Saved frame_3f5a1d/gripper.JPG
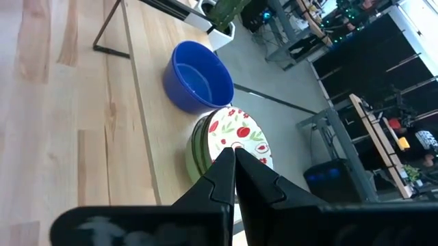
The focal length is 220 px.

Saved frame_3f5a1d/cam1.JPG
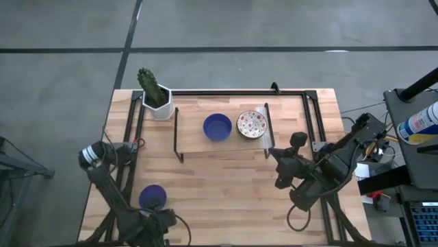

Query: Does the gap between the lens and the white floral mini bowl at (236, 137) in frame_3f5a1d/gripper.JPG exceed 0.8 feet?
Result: yes
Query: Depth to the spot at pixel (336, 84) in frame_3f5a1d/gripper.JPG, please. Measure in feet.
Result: 14.0 feet
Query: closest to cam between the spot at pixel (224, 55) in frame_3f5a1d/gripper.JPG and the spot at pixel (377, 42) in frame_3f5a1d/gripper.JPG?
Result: the spot at pixel (224, 55) in frame_3f5a1d/gripper.JPG
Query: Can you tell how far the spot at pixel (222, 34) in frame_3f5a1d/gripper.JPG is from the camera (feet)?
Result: 1.9 feet
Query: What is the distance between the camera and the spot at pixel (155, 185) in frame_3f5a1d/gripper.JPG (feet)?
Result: 0.9 feet
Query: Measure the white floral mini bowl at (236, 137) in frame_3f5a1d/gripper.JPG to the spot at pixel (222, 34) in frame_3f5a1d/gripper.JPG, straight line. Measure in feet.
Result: 1.2 feet
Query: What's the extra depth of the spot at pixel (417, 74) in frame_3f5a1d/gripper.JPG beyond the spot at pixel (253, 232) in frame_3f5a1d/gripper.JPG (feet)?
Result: 11.2 feet
